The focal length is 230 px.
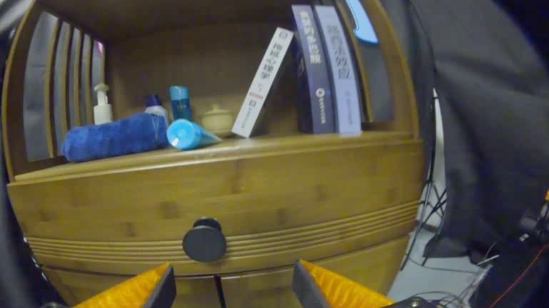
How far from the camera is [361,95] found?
1.200 feet

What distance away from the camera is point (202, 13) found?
1.499 ft

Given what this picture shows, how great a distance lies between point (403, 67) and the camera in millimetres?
255

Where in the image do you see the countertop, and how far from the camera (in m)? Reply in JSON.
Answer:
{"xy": [271, 144], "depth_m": 0.235}

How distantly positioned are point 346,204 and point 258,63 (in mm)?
473

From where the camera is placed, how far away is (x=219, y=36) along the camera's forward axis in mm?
534

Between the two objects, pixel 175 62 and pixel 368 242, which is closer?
pixel 368 242

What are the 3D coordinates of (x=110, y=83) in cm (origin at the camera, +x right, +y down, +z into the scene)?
(-41.0, -22.8, 47.3)

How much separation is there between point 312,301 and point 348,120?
284 mm

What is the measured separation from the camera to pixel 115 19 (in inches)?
14.00

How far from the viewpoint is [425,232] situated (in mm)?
1146

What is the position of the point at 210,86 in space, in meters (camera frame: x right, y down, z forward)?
(-0.151, -0.195, 0.541)

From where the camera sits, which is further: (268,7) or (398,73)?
(268,7)

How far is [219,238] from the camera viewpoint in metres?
0.190

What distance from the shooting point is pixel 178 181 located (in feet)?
0.672

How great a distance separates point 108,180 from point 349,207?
0.843 ft

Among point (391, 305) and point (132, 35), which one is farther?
point (132, 35)

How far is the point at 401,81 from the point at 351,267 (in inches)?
11.00
